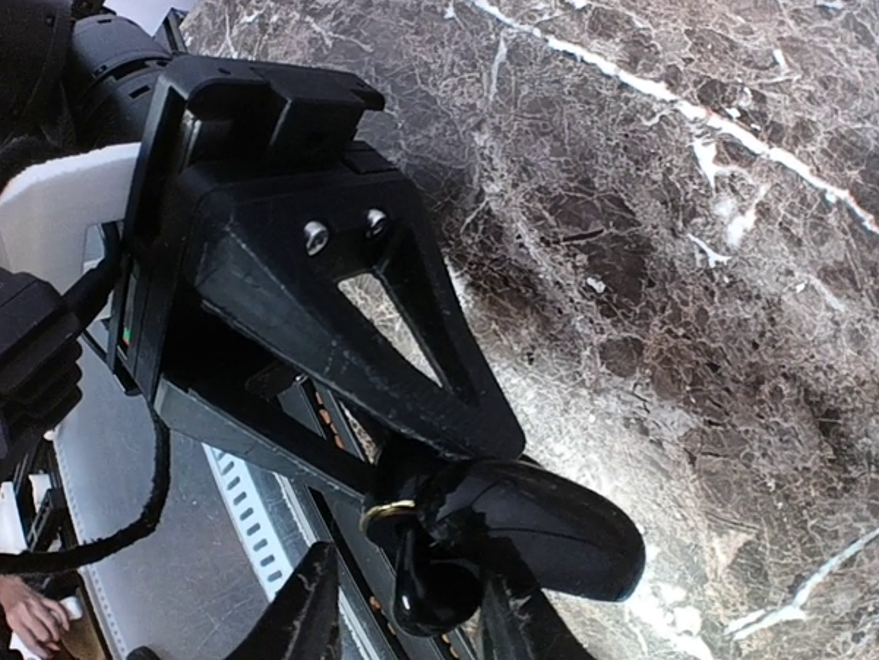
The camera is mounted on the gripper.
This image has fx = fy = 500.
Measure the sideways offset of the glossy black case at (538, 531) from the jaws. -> Right 2.3 centimeters.
